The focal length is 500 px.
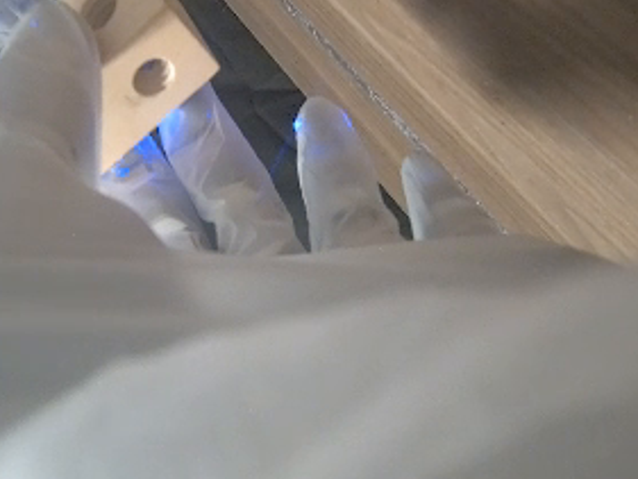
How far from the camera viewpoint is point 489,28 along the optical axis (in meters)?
0.171

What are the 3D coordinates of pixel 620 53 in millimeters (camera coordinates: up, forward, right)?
(42, 130, 72)

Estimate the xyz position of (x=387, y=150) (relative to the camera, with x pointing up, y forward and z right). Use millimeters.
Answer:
(72, 445, 56)

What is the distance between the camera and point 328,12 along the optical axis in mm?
311

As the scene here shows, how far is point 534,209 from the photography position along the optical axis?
24.9cm

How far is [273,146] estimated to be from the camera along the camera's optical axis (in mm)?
654

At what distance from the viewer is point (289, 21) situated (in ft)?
1.364

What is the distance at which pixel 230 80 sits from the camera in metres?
0.689

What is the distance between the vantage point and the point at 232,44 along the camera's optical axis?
2.281 feet

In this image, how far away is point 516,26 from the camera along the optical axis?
0.158 metres

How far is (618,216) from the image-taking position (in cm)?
18.8
